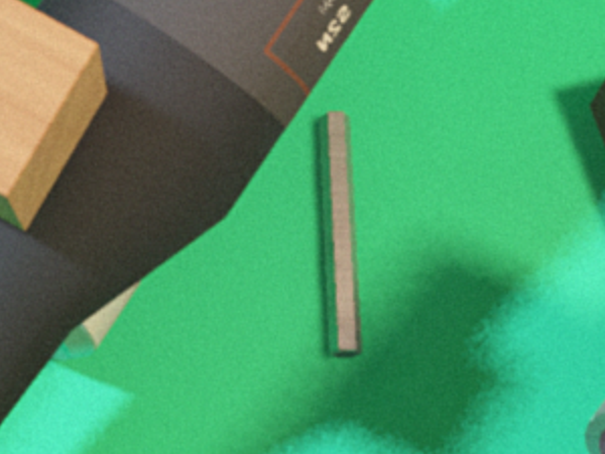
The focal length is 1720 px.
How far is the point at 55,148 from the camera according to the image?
323 millimetres

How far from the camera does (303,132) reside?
46.7cm

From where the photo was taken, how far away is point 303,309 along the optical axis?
45.0 cm

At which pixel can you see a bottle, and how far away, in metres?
(200, 33), 0.347 metres

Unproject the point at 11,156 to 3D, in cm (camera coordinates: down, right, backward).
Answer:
(-1.3, -5.2, -30.4)

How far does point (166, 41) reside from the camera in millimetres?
346

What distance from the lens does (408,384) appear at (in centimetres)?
44.6

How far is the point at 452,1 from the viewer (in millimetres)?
484

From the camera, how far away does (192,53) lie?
347 millimetres

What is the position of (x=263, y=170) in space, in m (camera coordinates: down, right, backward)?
(-0.015, -0.011, -0.462)

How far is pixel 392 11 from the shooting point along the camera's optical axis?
482 mm
